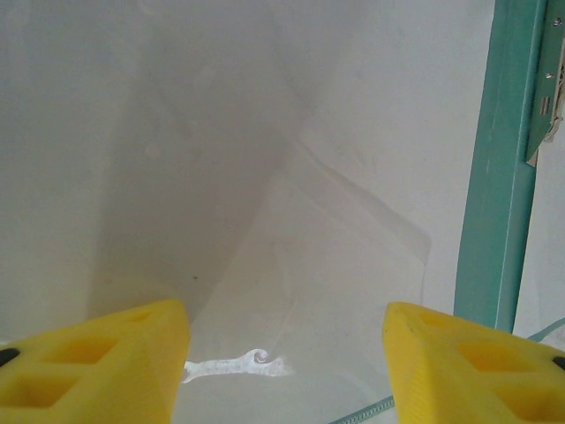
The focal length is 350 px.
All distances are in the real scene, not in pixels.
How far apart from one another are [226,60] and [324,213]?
0.181 feet

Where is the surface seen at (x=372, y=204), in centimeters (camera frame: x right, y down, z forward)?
(3.3, -0.2, 12.6)

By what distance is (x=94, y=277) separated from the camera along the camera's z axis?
0.081 m

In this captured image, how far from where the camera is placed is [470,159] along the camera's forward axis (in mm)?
154

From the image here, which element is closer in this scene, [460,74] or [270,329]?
[270,329]

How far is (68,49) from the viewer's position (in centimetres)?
7.2

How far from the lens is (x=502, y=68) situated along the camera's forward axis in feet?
0.508

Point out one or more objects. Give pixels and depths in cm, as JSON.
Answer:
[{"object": "open folder", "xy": [494, 177], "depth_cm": 16.4}, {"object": "files", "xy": [335, 132], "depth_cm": 11.2}]

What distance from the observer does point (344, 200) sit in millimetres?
119

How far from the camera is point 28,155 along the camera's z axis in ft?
0.235

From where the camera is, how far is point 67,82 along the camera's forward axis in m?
0.073

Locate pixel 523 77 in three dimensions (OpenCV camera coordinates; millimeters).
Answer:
(111, -61, 156)

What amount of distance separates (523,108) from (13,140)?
7.56 inches

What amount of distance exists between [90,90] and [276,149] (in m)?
0.050

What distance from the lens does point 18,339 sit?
7.5cm

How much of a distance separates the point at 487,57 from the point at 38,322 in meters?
0.185

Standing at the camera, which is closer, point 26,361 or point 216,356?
point 26,361

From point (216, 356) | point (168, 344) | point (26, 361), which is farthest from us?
point (216, 356)
